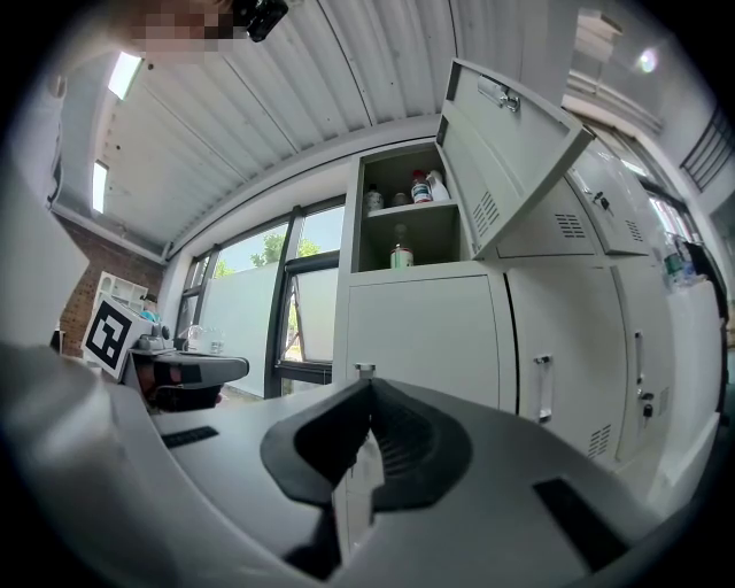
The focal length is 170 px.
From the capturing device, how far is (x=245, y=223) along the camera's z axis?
1755 millimetres

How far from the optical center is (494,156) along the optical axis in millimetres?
199

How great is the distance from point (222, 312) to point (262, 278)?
2.584ft

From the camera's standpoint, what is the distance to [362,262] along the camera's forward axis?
0.416 metres

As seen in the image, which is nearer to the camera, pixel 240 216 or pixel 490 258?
pixel 490 258

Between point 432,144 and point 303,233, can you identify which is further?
point 303,233

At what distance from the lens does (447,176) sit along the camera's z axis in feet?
1.548

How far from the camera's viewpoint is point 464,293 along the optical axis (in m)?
0.278

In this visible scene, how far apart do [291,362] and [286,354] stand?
0.188m

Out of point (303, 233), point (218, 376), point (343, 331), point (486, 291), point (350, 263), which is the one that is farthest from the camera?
point (303, 233)

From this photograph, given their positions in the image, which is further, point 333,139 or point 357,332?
point 333,139

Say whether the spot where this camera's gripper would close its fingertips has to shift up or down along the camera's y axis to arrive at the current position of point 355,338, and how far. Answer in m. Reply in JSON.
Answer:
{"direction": "down", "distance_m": 0.029}

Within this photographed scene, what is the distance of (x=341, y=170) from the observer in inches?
48.85

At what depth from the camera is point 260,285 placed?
1572 millimetres

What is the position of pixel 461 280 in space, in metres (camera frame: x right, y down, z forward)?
(0.159, -0.024, 0.286)

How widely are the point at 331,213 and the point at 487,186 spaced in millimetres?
1569

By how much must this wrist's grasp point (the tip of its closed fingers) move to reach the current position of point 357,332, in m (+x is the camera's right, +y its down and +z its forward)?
(-0.017, 0.018, 0.212)

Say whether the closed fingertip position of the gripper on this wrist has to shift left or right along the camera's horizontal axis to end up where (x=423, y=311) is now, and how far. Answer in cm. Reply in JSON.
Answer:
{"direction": "right", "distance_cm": 9.7}

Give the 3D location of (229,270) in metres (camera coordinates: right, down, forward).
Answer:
(-1.838, -0.309, 1.877)

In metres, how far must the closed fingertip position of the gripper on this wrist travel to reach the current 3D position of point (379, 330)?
0.202

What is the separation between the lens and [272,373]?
116.8 cm

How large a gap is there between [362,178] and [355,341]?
18.18 inches

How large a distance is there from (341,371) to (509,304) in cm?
32.2

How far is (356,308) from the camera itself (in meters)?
0.333

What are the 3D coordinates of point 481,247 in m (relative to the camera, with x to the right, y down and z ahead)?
(0.190, -0.080, 0.264)

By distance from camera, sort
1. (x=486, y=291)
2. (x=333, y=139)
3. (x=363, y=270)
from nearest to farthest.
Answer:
1. (x=486, y=291)
2. (x=363, y=270)
3. (x=333, y=139)

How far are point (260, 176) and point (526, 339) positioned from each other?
2.243 metres
